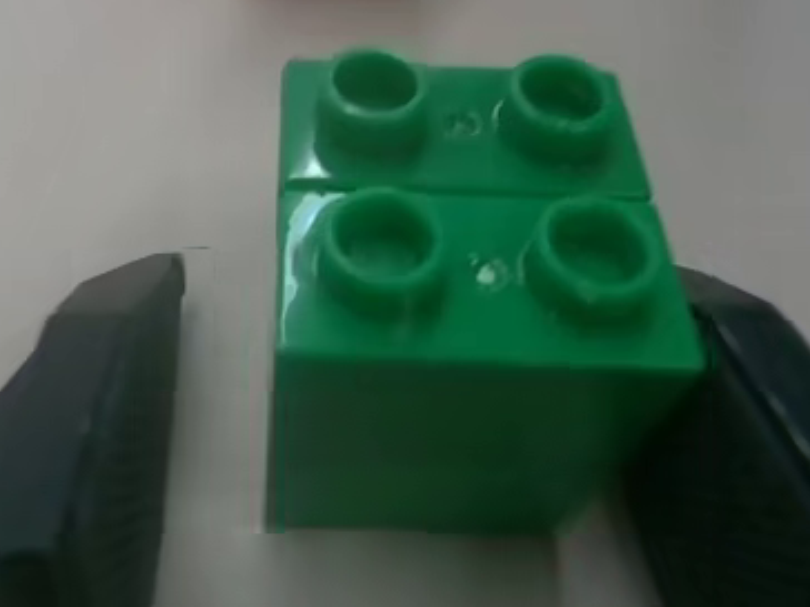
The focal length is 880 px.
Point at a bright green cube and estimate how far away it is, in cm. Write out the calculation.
Pixel: (475, 292)
Edges: (276, 355), (701, 368)
Span in pixels = √((701 − 276)² + (368 − 355)²) = 425 px
True span ≈ 3.2 cm
Distance from the camera = focal length × true span / span in pixels = 880 × 3.2 / 425 = 6.6 cm
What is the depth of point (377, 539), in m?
0.089
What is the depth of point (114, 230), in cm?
11.0
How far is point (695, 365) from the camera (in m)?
0.066
